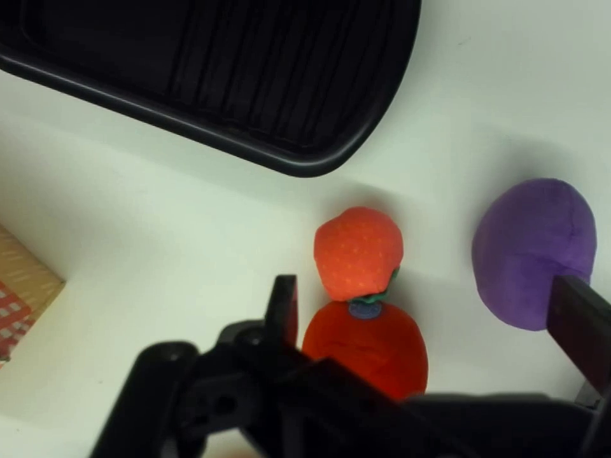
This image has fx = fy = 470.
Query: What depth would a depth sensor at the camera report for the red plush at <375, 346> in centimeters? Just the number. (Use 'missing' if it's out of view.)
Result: 25.7
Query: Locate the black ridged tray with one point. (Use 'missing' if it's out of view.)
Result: <303, 83>
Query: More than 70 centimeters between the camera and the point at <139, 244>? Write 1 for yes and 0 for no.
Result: 0
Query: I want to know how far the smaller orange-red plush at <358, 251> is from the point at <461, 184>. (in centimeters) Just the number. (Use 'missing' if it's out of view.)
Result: 8.6
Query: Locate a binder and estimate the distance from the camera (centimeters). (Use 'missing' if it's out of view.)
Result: missing
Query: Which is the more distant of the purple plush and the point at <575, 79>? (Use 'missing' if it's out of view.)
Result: point at <575, 79>
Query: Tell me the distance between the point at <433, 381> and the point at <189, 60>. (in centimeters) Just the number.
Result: 27.4
